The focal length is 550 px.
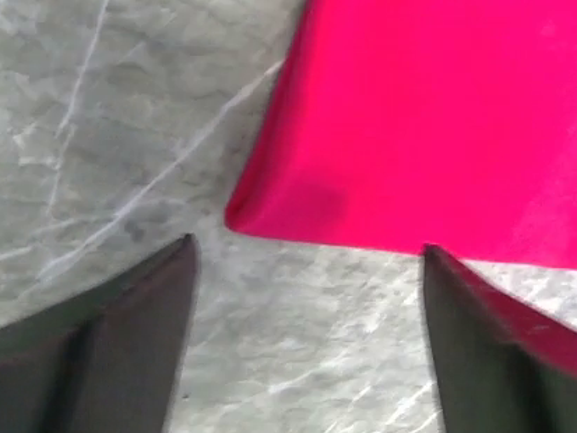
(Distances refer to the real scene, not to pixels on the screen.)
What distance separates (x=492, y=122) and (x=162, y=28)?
0.131 m

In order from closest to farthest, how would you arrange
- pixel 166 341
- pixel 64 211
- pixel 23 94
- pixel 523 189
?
pixel 166 341, pixel 23 94, pixel 64 211, pixel 523 189

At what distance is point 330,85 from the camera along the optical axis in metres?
0.179

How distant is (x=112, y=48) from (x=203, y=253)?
7.8cm

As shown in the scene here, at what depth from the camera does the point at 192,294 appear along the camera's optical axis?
149mm

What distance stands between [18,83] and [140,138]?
0.036m

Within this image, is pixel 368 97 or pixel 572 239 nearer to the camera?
pixel 368 97

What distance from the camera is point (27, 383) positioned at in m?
0.071

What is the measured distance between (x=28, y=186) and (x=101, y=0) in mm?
58

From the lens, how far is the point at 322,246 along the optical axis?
222mm

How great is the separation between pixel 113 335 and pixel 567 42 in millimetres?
201

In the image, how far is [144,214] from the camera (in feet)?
0.604

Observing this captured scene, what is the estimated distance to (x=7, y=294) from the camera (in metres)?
0.178

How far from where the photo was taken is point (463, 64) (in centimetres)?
19.4

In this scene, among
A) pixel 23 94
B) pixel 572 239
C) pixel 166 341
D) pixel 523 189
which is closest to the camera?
pixel 166 341

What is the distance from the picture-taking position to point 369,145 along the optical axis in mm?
194

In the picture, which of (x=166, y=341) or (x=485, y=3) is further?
(x=485, y=3)

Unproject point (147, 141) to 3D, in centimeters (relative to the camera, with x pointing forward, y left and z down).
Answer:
(17.3, 4.4, -2.3)

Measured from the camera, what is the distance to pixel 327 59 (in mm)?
175

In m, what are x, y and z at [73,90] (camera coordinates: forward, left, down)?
(0.157, 0.061, -0.036)

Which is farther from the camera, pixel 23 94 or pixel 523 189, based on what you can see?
pixel 523 189

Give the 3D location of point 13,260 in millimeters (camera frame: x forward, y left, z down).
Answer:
(174, 84, 13)

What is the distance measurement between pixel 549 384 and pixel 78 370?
0.214ft
